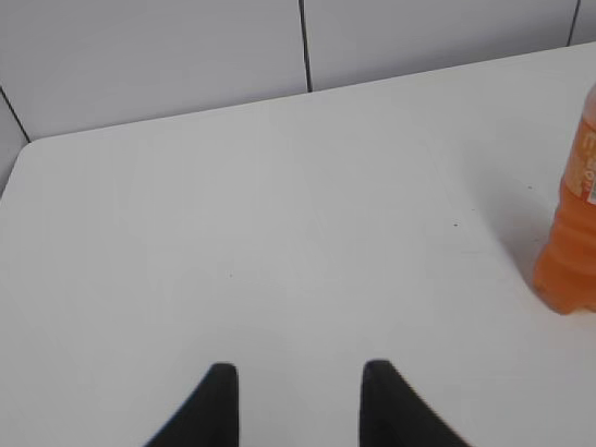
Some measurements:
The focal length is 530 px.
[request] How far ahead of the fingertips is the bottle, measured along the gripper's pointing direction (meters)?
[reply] about 0.258m
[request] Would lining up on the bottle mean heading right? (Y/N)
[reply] Y
